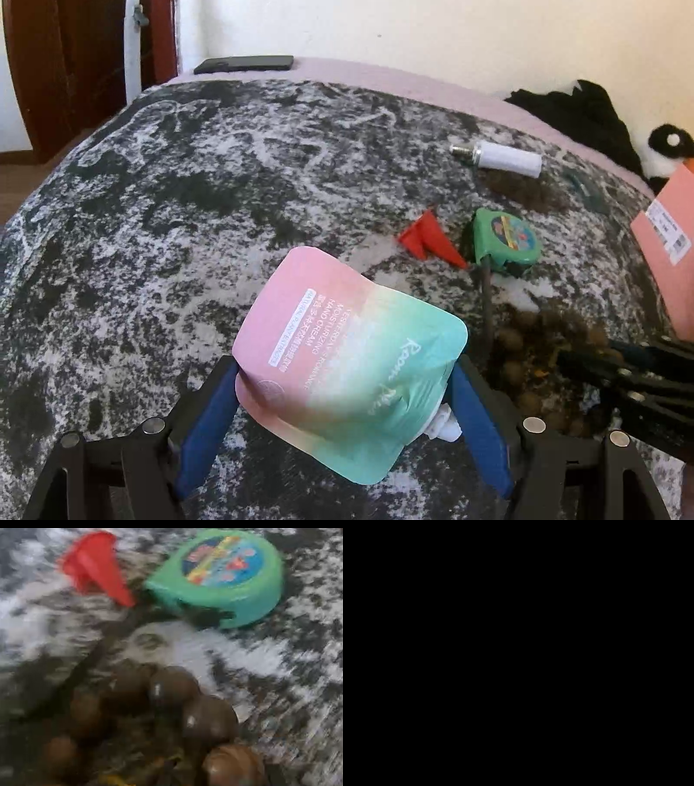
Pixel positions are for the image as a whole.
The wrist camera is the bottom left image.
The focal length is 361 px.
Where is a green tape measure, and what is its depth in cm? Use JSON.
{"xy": [224, 574], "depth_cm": 15.5}
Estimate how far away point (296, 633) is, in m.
0.161
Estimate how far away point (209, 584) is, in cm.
15.4
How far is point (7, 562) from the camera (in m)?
0.227
